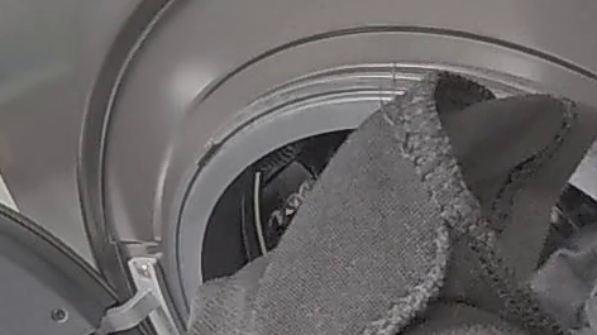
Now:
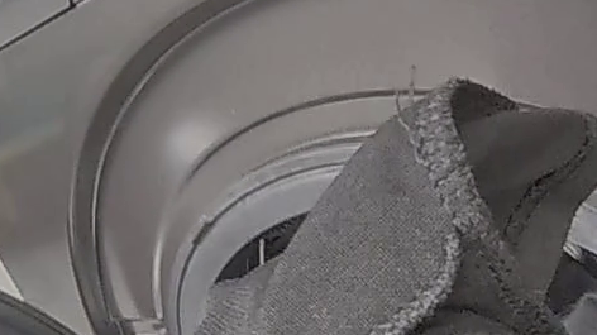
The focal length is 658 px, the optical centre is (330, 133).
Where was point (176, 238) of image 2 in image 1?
[182, 160]
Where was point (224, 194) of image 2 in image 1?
[231, 118]
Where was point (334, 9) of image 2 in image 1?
out of view
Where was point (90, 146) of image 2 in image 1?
[106, 70]
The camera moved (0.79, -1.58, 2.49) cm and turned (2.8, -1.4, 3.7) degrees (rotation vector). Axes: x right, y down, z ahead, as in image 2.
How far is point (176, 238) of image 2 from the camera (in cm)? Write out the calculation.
Same point in image 1: (182, 160)
Lens distortion: small
With the camera's turn undone = (182, 160) rotated by (-2.8, 1.4, -3.7) degrees = (201, 201)
Parallax in y = 201 − 238 = -37 px
Pixels from centre = 201 − 133 = 68 px
Depth = (focal length × move down − pixels from centre × move ahead) / parallax = (658 × (-1.58) − 68 × 2.49) / (-37) = (-1039.64 − 169.32) / (-37) = -1208.96 / (-37) = 32.7 cm
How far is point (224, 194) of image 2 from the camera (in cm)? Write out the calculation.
Same point in image 1: (231, 118)
Lens distortion: small
With the camera's turn undone = (231, 118) rotated by (-2.8, 1.4, -3.7) degrees = (248, 156)
Parallax in y = 156 − 194 = -38 px
Pixels from centre = 156 − 133 = 23 px
Depth = (focal length × move down − pixels from centre × move ahead) / parallax = (658 × (-1.58) − 23 × 2.49) / (-38) = (-1039.64 − 57.27) / (-38) = -1096.91 / (-38) = 28.9 cm
